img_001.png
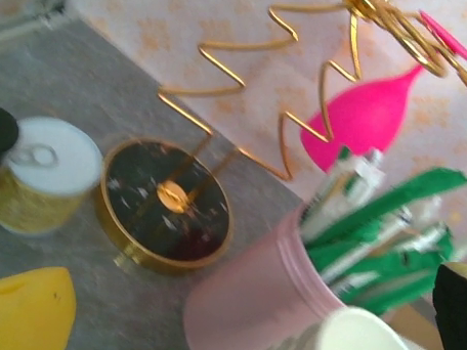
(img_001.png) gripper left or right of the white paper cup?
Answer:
left
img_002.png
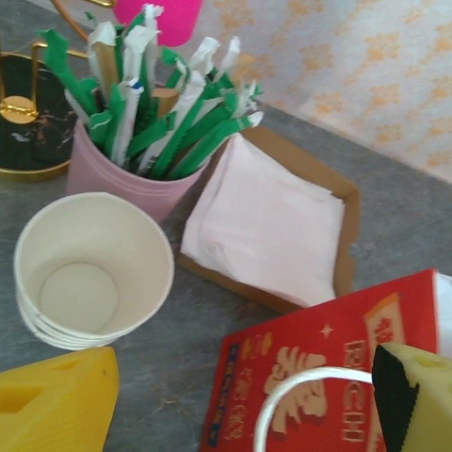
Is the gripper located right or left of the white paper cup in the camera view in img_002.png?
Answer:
right
